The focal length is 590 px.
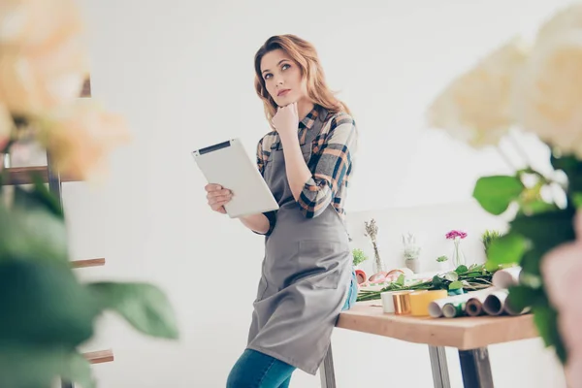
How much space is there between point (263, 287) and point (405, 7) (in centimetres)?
215

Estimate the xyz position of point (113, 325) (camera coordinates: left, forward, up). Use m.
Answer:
(0.76, 2.51, -0.56)

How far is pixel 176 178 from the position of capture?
2.67m

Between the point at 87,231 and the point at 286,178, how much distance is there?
4.03 feet

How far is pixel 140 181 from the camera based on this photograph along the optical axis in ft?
8.60

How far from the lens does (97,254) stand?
2.51 meters

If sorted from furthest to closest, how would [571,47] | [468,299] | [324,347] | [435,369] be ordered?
[435,369], [324,347], [468,299], [571,47]

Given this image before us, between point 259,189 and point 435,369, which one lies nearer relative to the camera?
point 259,189

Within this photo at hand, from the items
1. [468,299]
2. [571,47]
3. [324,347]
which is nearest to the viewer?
[571,47]

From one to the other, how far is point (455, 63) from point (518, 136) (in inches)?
21.0

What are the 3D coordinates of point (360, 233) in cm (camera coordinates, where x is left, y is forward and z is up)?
(-35, 301, -20)

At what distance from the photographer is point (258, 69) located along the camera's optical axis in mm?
1930

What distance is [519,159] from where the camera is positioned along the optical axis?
125 inches

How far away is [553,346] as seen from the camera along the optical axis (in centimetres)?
29

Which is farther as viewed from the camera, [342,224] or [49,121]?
[342,224]

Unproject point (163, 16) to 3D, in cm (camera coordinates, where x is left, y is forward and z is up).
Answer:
(60, 278, 84)

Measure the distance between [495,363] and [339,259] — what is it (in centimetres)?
196

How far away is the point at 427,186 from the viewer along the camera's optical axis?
3.09m

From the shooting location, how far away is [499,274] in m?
1.07

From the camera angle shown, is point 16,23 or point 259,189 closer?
point 16,23

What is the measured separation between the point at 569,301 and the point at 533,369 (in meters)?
3.30

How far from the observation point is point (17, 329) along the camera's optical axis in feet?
0.75

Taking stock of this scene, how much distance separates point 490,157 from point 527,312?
2418 millimetres
